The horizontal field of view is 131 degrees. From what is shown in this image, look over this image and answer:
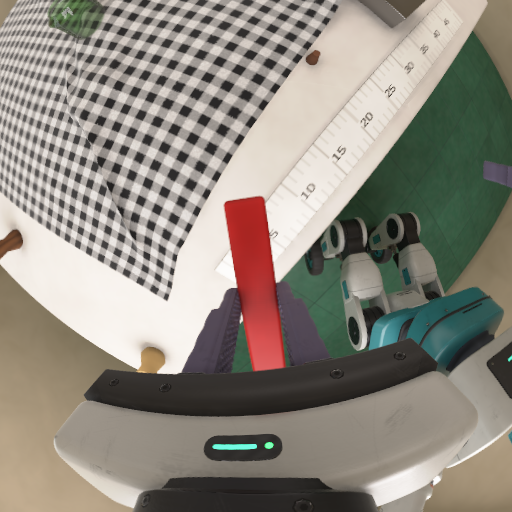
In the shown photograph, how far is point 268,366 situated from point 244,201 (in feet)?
0.533

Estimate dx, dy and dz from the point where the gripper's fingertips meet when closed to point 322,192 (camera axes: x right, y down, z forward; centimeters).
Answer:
(10.8, -14.4, 14.8)

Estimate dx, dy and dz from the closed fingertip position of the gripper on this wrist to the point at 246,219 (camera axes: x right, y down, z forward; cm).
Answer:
(-1.0, -6.8, -2.1)

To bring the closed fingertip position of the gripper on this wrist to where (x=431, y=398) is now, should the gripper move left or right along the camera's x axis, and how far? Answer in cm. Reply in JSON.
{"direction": "right", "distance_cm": 4.5}

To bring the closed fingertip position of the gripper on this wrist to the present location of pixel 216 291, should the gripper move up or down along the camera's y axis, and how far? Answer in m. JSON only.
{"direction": "down", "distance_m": 0.032}

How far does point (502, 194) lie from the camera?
3.452 feet

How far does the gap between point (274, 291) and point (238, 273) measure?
0.035m

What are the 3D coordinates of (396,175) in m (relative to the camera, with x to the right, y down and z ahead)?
(0.793, -0.454, 1.039)

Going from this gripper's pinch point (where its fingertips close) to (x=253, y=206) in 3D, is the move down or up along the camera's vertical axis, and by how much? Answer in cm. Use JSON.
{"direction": "up", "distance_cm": 7.8}

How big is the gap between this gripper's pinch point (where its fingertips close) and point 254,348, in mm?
53

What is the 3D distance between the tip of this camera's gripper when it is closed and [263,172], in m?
0.218

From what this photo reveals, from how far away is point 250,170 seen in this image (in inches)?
13.32

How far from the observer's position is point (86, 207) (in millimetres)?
344

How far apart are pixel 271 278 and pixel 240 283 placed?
0.027 meters

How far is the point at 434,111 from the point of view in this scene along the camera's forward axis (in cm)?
85.1

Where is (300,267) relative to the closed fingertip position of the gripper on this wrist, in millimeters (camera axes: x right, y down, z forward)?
(251, 28, 1057)

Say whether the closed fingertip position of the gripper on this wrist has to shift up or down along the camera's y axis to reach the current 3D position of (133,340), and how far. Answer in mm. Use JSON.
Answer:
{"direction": "down", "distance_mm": 181}

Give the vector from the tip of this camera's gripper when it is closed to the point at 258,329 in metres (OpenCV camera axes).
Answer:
(0.000, 0.031, -0.002)

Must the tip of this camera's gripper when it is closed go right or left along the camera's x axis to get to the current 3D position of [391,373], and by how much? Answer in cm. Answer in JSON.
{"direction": "right", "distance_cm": 4.0}

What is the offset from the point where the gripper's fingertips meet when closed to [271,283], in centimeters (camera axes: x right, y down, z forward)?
(1.1, -1.4, -1.1)
